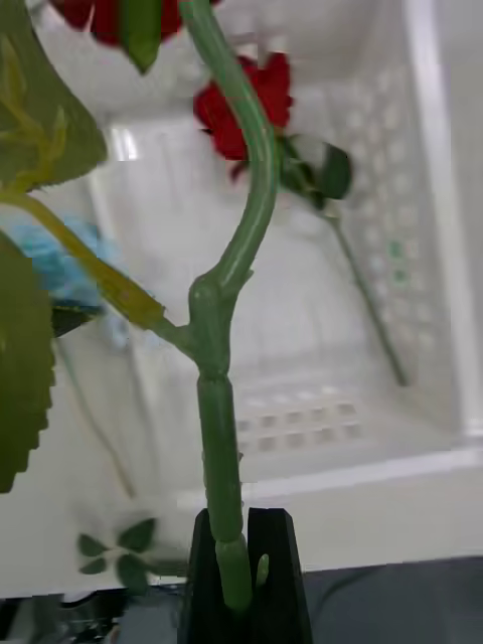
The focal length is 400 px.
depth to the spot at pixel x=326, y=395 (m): 0.390
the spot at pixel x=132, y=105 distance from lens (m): 0.357
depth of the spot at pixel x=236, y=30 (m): 0.293
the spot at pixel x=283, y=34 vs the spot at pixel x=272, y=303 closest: spot at pixel x=283, y=34
